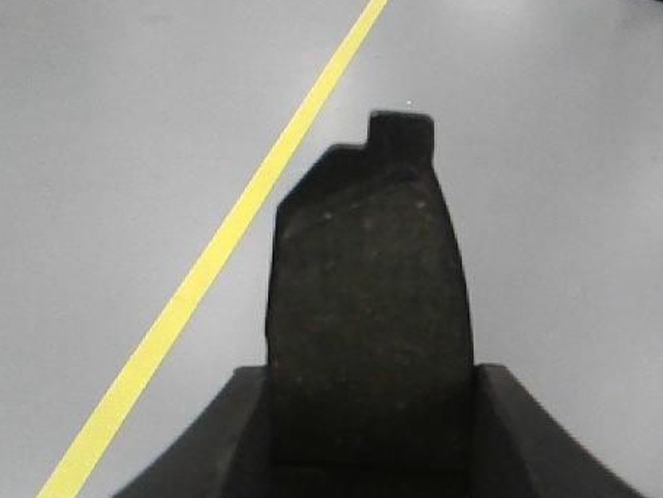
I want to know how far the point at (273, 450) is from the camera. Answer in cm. 12.4 centimetres
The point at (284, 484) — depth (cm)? 12.6 centimetres
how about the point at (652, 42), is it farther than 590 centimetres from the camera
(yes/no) no
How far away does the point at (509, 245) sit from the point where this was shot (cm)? 166.4 centimetres
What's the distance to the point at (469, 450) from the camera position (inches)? 4.9 inches
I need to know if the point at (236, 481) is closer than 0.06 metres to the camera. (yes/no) no
